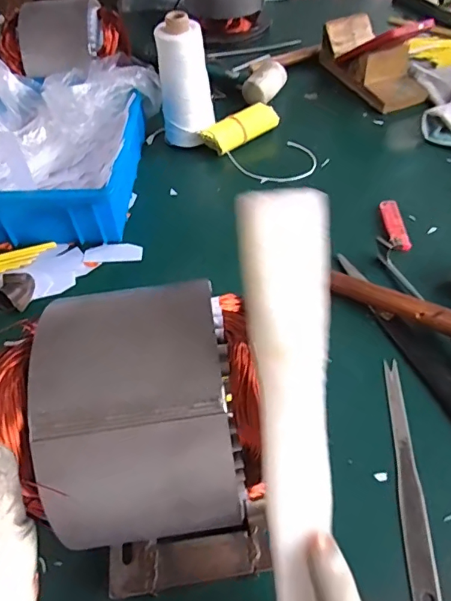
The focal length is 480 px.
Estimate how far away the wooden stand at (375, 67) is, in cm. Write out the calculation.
Edge pixels: (325, 23), (424, 102)
Actual size ≈ 20.5 cm
Apparent size = √((424 − 325)² + (102 − 23)²) = 127 px
Depth = focal length × actual size ÷ apparent size = 480 × 20.5 ÷ 127 = 77.5 cm
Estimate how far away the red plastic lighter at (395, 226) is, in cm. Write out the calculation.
Edge pixels: (384, 200), (403, 252)
Actual size ≈ 6.6 cm
Apparent size = √((403 − 384)² + (252 − 200)²) = 55 px
Depth = focal length × actual size ÷ apparent size = 480 × 6.6 ÷ 55 = 57.6 cm
